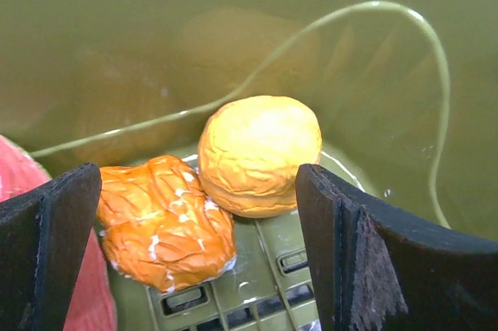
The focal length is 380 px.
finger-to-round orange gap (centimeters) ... 2.9
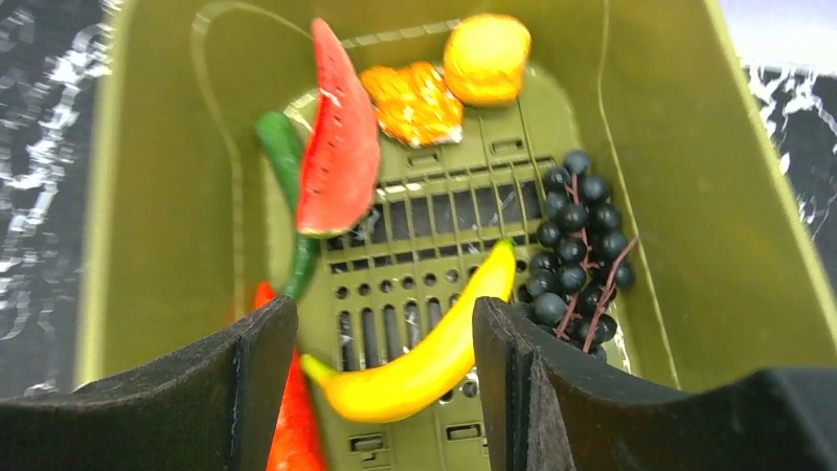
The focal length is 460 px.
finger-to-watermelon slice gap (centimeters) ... 18.2
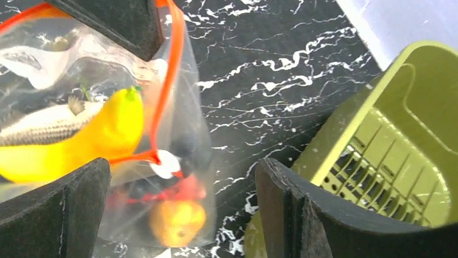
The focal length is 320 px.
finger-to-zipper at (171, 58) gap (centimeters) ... 5.6
